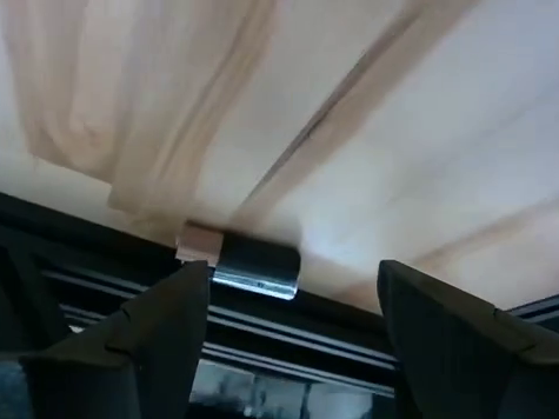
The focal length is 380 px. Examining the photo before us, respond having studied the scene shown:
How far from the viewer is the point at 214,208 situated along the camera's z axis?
0.470ft

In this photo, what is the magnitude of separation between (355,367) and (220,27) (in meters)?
0.199

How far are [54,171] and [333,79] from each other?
10.7 cm

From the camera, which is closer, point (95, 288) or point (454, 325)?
point (454, 325)

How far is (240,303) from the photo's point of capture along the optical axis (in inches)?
6.66

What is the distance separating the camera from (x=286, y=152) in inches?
4.44

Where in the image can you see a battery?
[254, 268]

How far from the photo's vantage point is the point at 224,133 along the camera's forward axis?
0.359ft

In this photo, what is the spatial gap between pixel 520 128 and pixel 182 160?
9.4 cm

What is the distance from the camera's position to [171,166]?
12.5cm

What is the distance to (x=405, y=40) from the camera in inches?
3.16

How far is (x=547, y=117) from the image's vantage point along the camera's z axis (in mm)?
92

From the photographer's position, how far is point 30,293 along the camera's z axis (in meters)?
0.127

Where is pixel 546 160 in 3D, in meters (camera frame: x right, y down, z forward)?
(0.070, -0.013, 0.104)

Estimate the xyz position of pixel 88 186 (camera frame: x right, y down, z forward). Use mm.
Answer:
(-73, -9, 141)

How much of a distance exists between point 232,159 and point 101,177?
2.08 inches

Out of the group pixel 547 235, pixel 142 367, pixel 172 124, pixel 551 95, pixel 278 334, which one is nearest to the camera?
pixel 142 367

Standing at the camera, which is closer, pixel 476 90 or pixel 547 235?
pixel 476 90
